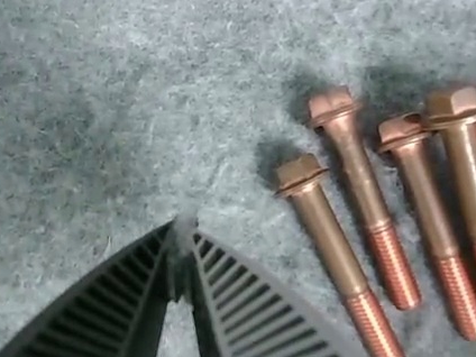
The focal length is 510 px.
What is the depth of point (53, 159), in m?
0.184
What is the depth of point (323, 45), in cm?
18.1
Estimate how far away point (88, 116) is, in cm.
18.5
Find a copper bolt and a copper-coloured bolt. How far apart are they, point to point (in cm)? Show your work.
Copper bolt: pixel (404, 136), depth ≈ 16.1 cm
Copper-coloured bolt: pixel (335, 110), depth ≈ 16.4 cm
Difference in the image plane ≈ 2.3 cm
Depth difference = 16.4 - 16.1 = 0.3 cm
Straight-line distance = sqrt(difference in the image plane^2 + depth difference^2) = sqrt(2.3^2 + 0.3^2) = 2.3 cm
